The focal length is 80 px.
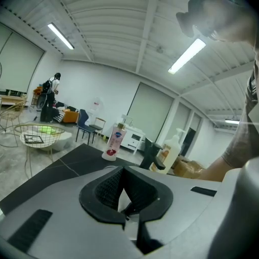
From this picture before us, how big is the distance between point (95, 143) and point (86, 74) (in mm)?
2918

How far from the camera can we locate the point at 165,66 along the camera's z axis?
1832 mm

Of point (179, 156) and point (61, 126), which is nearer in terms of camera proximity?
point (61, 126)

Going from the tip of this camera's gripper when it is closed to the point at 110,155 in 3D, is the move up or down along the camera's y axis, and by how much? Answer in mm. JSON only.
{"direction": "down", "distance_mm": 83}

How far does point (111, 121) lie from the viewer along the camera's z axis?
9.405ft

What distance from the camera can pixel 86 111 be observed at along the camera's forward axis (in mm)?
2686

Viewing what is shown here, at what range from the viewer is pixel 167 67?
186.2 centimetres

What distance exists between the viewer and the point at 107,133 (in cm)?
288.6

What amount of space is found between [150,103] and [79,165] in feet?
10.347

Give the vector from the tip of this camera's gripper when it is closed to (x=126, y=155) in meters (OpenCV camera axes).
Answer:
(-0.089, 0.733, 2.126)

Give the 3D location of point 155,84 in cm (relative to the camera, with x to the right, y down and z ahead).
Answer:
(111.6, -183.1, 283.7)

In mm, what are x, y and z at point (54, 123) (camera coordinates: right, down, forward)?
(-2447, -191, 1840)

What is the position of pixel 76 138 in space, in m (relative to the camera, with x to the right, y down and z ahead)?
(-1.318, 0.239, 1.653)

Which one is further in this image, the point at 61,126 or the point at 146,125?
the point at 146,125

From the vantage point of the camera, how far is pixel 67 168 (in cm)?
20.9

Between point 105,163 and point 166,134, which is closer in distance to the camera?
point 105,163

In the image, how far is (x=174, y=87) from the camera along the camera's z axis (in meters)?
2.608

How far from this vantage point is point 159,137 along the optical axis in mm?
3125

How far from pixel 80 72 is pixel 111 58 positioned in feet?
5.004

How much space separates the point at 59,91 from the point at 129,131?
3.662 m

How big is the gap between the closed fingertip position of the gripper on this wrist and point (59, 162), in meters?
0.285

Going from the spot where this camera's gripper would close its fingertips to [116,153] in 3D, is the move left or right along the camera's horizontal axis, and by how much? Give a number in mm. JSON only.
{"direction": "left", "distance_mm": 65}

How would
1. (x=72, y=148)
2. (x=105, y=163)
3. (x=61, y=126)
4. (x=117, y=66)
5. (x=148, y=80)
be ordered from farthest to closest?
(x=148, y=80) → (x=117, y=66) → (x=61, y=126) → (x=72, y=148) → (x=105, y=163)

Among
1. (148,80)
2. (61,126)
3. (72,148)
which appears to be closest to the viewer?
(72,148)

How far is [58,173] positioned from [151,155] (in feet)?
1.354

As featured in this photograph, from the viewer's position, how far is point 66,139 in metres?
1.121

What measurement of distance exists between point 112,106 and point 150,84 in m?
1.788
